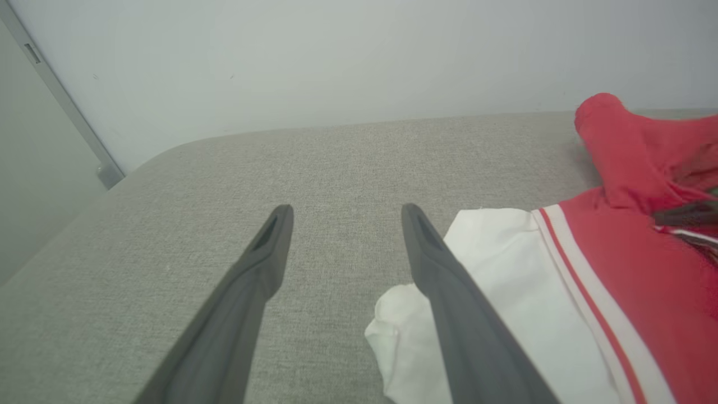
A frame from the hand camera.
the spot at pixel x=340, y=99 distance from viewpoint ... 0.53 m.
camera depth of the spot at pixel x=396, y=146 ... 0.31 m.
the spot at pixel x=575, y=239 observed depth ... 0.17 m.
